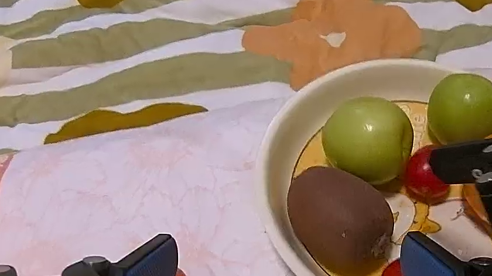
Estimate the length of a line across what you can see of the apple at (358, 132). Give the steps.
Real span ~ 5.3 cm
Edge pixels: (328, 118), (409, 155)
Span in pixels = sqrt((409 - 328)**2 + (155 - 118)**2) = 89 px
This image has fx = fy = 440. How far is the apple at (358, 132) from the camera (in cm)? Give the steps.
Depth = focal length * real span / span in pixels = 440 * 5.3 / 89 = 26.2 cm
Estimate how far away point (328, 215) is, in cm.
22.5
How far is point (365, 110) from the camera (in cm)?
25.2
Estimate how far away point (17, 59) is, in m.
0.66
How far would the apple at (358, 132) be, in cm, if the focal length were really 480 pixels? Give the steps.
Depth = focal length * real span / span in pixels = 480 * 5.3 / 89 = 28.6 cm
